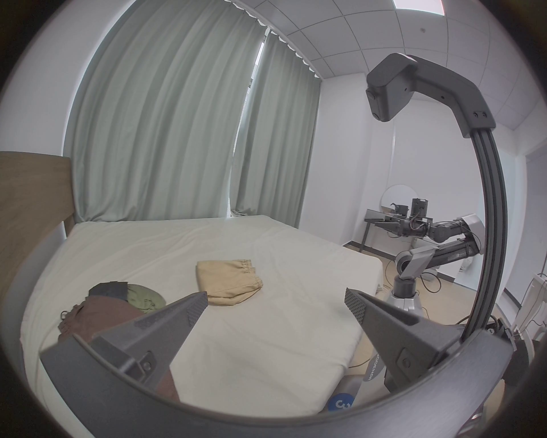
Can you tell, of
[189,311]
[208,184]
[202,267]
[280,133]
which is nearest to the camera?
[189,311]

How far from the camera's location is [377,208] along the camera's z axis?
2269 mm

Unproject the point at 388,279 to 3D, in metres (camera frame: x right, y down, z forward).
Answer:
(1.531, 0.796, 1.572)

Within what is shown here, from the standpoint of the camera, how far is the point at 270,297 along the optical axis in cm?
52.9

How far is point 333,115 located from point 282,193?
1550mm

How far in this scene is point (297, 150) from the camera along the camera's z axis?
80.65 inches

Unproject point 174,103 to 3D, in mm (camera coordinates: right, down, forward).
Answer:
(-801, -943, 864)

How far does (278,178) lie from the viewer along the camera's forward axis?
6.548 feet

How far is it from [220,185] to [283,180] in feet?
3.04

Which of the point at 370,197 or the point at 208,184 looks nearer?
the point at 208,184

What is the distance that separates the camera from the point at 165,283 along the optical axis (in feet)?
1.49

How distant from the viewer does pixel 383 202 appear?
2.17 m

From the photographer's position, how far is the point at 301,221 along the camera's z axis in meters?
2.49

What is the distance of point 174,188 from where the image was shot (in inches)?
44.18

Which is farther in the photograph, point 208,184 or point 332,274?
point 208,184

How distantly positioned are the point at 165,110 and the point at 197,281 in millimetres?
1284

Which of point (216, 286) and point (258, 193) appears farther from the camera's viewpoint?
point (258, 193)

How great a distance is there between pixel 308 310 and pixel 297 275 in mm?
224

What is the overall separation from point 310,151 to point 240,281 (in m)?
2.31

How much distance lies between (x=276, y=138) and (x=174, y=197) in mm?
1364

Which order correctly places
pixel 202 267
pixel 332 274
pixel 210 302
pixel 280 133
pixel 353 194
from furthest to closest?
pixel 353 194
pixel 280 133
pixel 332 274
pixel 202 267
pixel 210 302

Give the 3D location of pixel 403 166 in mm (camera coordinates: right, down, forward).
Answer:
(2240, -914, 1947)

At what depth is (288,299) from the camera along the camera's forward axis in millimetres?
531
